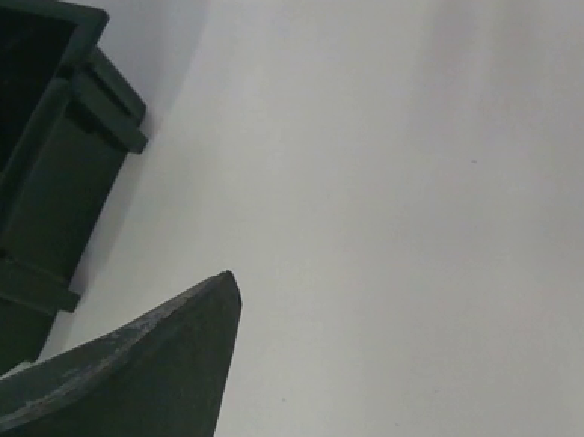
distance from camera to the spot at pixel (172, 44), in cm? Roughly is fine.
I'd say 40 cm.
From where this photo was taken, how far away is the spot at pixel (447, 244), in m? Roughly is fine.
Approximately 0.32 m.
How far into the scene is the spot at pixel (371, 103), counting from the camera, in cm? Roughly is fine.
Approximately 36 cm.
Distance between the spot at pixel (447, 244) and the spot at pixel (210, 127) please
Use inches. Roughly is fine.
Around 6 in.
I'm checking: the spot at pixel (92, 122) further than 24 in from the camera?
No
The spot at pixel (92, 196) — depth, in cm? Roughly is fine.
It's about 35 cm away.
